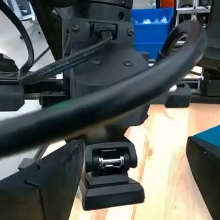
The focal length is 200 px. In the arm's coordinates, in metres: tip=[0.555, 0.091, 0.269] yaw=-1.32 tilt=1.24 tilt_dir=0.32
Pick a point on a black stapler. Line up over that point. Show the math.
Black stapler: at (109, 178)
Where the gripper would land: (137, 156)
Gap right in the picture ≈ -0.017 m
Gap up in the picture ≈ -0.008 m
Picture right, in the arm's axes = (cos(yaw), sin(yaw)) = (cos(-1.32), sin(-1.32)) = (0.248, -0.969)
Picture up, in the arm's axes = (-sin(yaw), cos(yaw)) = (0.969, 0.248)
Move = gap right * picture right + gap up * picture up = -0.017 * (0.248, -0.969) + (-0.008) * (0.969, 0.248) = (-0.012, 0.014) m
Target = tip + move = (0.555, 0.091) + (-0.012, 0.014) = (0.543, 0.105) m
Distance to move = sqrt((-0.012)^2 + 0.014^2) = 0.018 m
Lined up already (within 0.02 m)? 0.018 < 0.02, so yes
